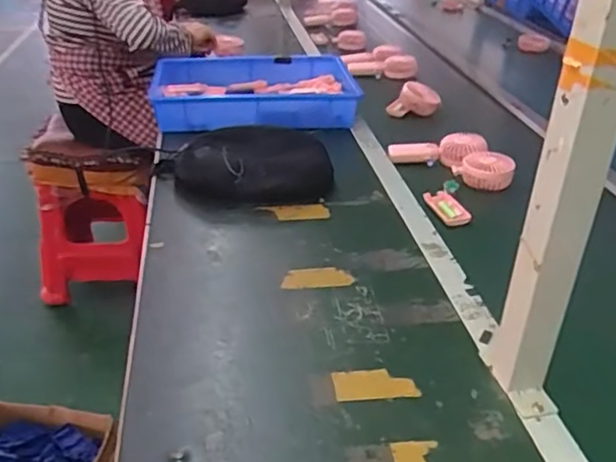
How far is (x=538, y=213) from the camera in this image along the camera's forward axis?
567 millimetres

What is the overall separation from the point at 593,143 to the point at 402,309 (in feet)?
1.051

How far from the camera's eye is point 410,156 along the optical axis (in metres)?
1.191

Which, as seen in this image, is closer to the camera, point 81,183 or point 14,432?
point 14,432

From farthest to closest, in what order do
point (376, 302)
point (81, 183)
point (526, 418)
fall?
point (81, 183) → point (376, 302) → point (526, 418)

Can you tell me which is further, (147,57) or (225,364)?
(147,57)

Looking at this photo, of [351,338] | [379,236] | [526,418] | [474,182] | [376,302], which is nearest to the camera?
[526,418]

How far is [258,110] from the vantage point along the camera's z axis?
1.242 m

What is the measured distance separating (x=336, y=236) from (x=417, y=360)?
0.931 feet

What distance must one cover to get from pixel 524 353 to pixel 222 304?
0.354 meters

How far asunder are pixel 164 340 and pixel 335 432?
22.2cm

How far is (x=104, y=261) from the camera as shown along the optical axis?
1750 millimetres

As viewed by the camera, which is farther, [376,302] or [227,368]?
[376,302]

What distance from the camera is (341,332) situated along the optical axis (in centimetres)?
71.3

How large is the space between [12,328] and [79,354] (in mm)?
273

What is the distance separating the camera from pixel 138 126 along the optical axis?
159.7 centimetres

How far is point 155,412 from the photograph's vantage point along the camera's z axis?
23.56 inches

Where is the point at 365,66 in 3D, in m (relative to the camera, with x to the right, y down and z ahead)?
(0.157, -0.453, 1.684)

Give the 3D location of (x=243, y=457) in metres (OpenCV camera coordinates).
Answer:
(-0.060, 0.212, 0.563)

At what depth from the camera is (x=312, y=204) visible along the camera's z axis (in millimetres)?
987

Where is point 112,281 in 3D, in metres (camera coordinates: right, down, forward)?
(-0.580, 0.148, 1.775)

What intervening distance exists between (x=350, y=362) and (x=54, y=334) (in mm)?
1274

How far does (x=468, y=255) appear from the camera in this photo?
1139 mm
